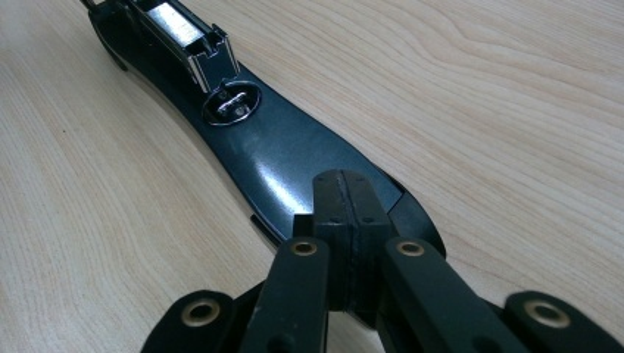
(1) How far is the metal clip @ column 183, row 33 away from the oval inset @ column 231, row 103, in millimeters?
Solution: about 35 millimeters
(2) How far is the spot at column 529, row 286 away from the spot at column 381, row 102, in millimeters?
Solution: about 99 millimeters
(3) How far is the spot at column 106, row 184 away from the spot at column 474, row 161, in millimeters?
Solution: about 168 millimeters
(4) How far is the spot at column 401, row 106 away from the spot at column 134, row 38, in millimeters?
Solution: about 146 millimeters
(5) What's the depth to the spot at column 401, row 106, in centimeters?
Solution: about 15.8 centimeters
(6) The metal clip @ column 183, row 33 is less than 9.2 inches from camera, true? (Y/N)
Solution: Y
